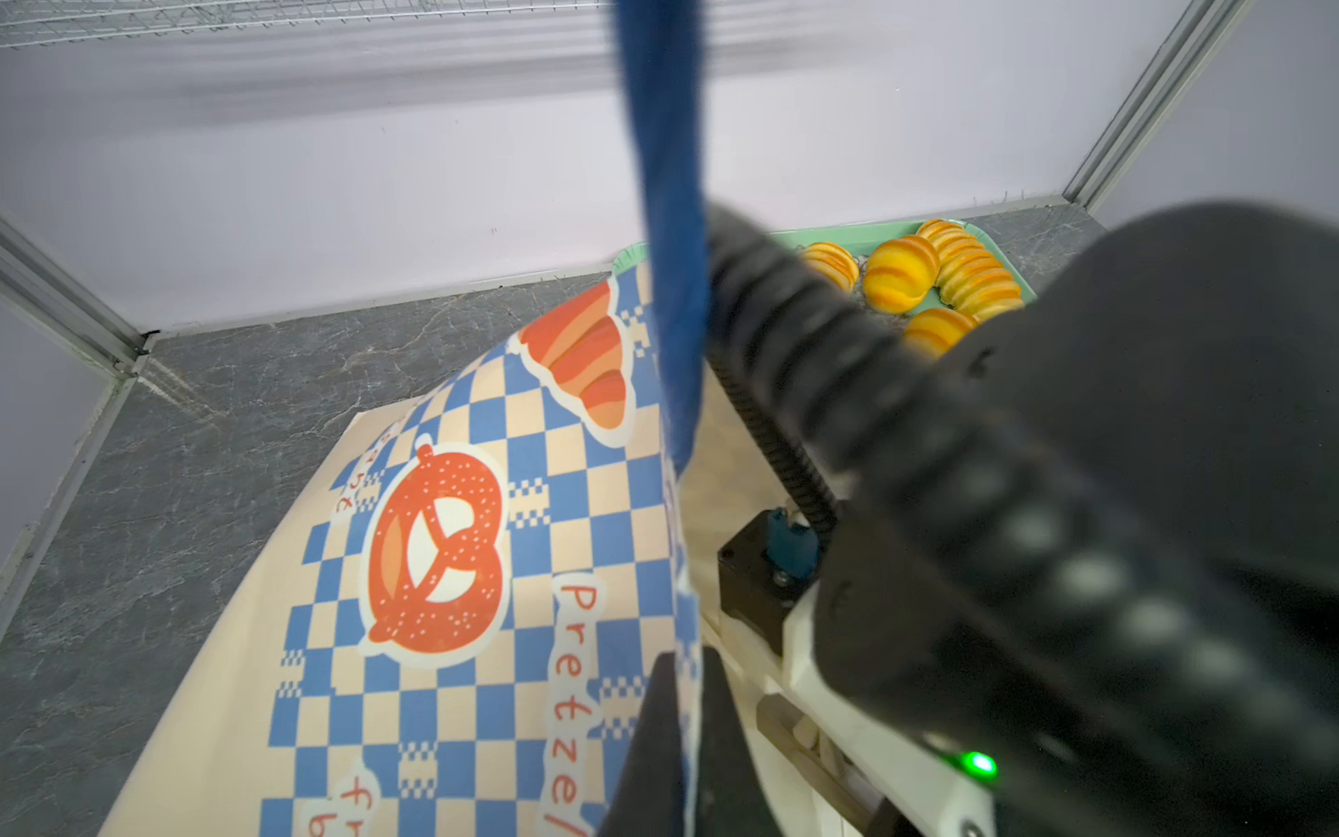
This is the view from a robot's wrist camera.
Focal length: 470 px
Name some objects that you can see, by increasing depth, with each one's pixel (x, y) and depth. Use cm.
yellow bread roll: [980, 297]; 47.1 cm
yellow bread roll: [900, 273]; 47.3 cm
yellow bread roll: [966, 264]; 49.2 cm
yellow bread roll: [830, 259]; 49.2 cm
yellow bread roll: [952, 293]; 49.3 cm
green tray: [861, 240]; 57.5 cm

